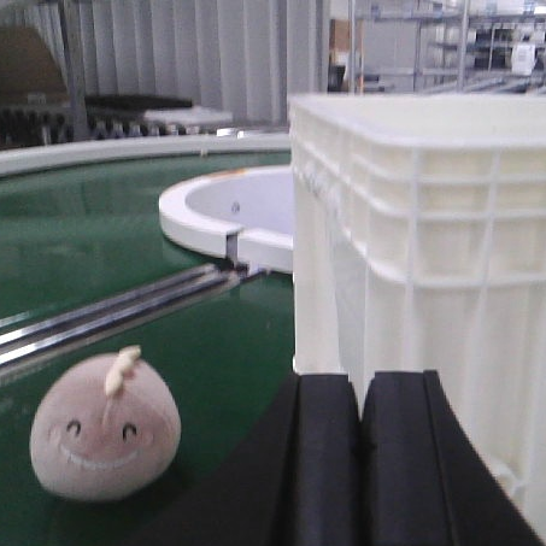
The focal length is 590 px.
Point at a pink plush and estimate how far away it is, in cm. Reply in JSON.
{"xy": [105, 427], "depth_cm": 33.0}
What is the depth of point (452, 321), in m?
0.23
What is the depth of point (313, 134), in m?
0.34
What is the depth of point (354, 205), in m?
0.26
